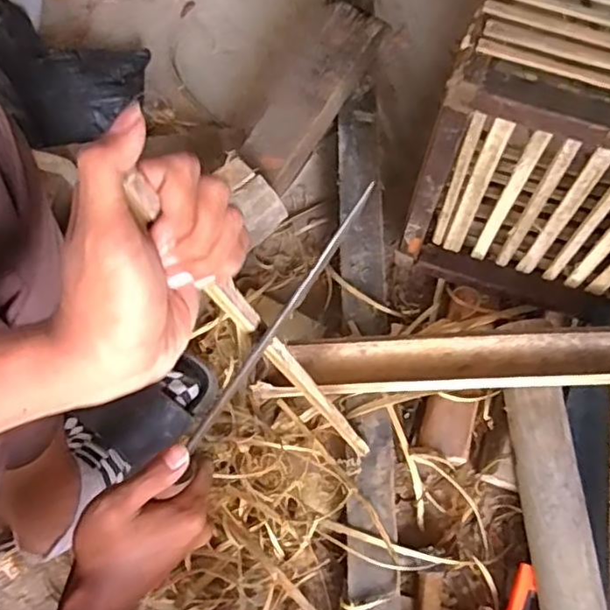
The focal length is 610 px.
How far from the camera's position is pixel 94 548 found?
406 millimetres

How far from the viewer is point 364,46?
2.595 feet

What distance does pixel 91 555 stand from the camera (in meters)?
0.406

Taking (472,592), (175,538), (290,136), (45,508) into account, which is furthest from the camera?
(290,136)

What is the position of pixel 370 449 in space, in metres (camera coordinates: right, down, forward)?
(0.075, 0.164, 0.676)

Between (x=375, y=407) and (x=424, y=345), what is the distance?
0.090 meters

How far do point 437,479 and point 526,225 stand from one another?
1.007 feet

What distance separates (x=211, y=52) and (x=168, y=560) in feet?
2.435

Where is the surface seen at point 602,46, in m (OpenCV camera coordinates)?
(0.249, -0.214, 0.516)

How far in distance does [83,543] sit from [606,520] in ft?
1.893

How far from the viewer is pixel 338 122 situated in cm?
83.8

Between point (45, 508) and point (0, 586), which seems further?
point (0, 586)

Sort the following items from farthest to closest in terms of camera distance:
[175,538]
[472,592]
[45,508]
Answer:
1. [472,592]
2. [45,508]
3. [175,538]

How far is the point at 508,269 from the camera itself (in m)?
0.741

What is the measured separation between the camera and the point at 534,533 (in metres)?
0.642

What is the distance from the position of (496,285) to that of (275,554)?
1.341 ft

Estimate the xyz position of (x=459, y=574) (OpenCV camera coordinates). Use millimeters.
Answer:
(177, 311, 678)

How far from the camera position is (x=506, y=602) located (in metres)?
0.657

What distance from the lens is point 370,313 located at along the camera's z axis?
727 mm

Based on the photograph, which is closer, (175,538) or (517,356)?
(175,538)

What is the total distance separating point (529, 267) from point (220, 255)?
513 mm

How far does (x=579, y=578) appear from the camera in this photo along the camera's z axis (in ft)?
2.000
